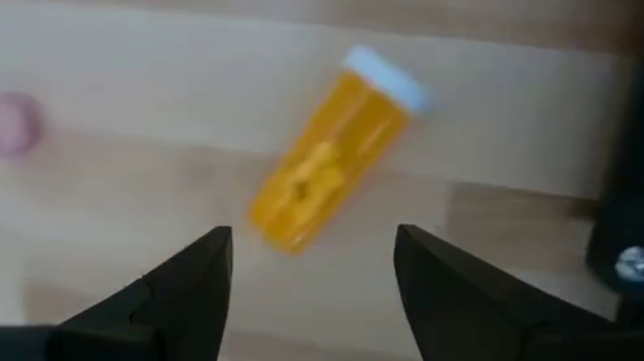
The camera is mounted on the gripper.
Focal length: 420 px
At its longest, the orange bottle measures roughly 7cm.
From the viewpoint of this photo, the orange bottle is 13cm away.
